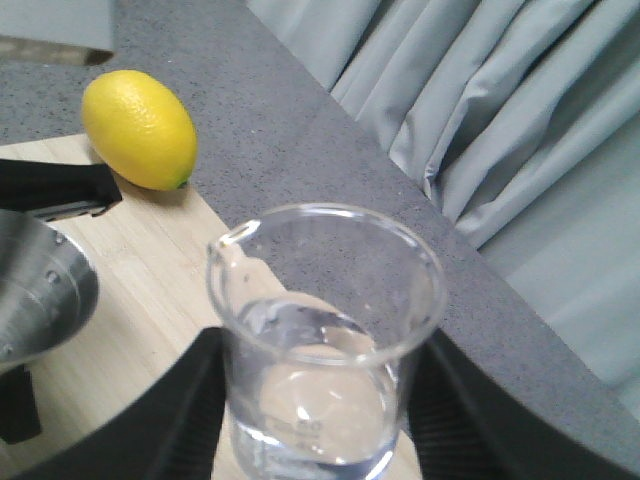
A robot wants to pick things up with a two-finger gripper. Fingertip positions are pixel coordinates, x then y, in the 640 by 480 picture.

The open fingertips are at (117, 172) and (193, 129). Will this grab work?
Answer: Yes

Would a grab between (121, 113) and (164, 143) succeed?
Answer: No

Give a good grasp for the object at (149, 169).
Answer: [[83, 87], [200, 167]]

